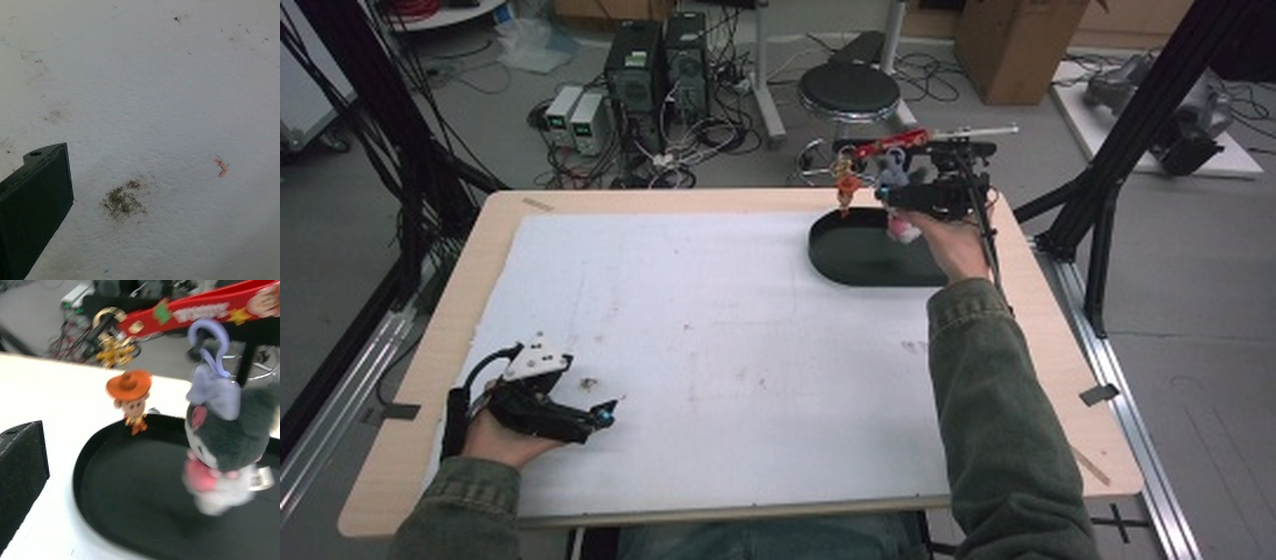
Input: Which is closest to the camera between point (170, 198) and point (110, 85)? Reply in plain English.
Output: Looking at point (170, 198) and point (110, 85), the camera sits closer to point (170, 198).
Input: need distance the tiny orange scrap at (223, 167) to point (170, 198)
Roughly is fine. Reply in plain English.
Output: The straight-line distance between the tiny orange scrap at (223, 167) and point (170, 198) is 3 centimetres.
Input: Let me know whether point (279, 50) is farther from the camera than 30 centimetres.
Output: No
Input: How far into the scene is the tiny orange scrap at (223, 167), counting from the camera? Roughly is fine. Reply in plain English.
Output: The photo places the tiny orange scrap at (223, 167) at a depth of 14 centimetres.
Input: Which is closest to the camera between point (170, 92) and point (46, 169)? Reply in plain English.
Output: Comparing how far point (170, 92) and point (46, 169) are from the camera, the nearer is point (46, 169).
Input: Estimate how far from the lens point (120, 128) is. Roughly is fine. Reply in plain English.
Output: Point (120, 128) has a depth from the camera of 16 centimetres.
